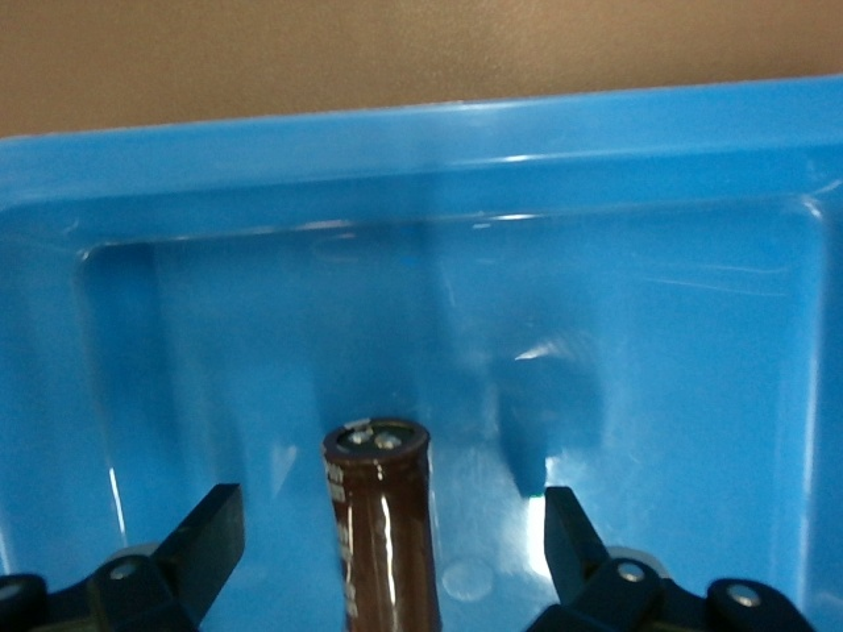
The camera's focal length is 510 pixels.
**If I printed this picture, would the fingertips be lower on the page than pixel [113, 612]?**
No.

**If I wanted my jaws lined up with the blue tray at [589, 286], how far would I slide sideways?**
5.8 centimeters to the right.

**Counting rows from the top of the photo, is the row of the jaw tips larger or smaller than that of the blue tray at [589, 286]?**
Larger.

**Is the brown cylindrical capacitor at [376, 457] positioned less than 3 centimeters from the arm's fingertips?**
No.

